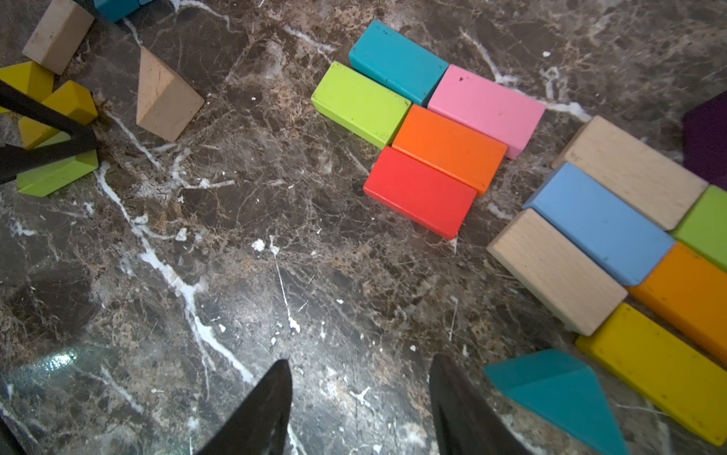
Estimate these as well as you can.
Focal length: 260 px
1. how far is the hand from the teal wedge at (559, 393) at the finger tips
Roughly is fine.
4 inches
